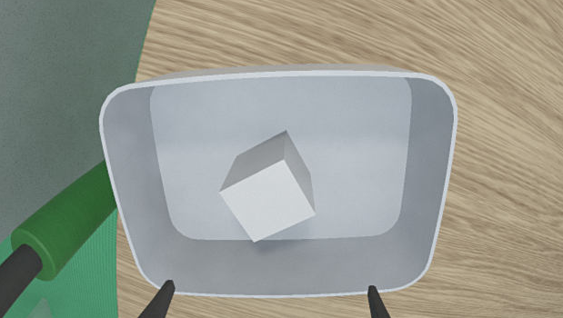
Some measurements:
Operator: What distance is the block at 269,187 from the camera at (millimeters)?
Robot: The depth is 207mm.
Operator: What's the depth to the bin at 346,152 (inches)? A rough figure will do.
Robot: Approximately 11in.
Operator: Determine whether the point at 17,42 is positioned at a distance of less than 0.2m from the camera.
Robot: no
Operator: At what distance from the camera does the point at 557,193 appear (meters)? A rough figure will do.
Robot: 0.28m, roughly.
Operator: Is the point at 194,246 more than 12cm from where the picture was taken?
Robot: yes
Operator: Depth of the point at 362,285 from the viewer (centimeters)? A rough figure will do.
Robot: 24cm from the camera.
